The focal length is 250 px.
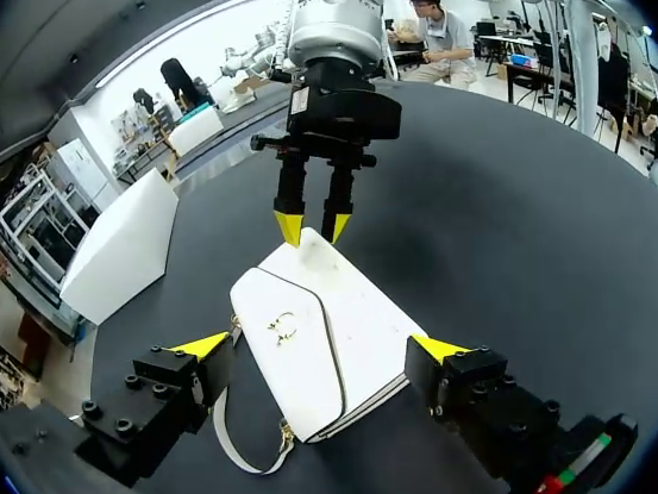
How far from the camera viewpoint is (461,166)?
39.0 cm

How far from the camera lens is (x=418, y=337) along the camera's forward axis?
0.103 metres

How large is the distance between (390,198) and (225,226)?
336mm

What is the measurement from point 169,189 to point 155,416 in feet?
2.765

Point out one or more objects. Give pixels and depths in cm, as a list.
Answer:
- bag (319, 336): 20.7 cm

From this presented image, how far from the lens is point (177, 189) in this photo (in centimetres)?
82.8

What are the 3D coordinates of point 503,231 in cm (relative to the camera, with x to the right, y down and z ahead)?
(23.4, -2.2, 27.7)

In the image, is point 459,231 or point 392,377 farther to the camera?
point 459,231

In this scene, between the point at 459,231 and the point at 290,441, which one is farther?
the point at 459,231

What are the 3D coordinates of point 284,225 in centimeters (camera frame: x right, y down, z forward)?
(-4.6, -2.3, 26.3)

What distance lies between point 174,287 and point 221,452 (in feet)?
1.085

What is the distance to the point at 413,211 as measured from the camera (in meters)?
0.355

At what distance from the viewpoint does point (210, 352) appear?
3.20 inches

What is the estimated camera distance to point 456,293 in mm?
251

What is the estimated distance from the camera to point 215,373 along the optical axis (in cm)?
8.2

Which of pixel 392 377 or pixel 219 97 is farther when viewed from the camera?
pixel 219 97

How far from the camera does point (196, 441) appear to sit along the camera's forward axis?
0.681 ft

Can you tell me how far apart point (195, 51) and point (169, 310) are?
554.8cm
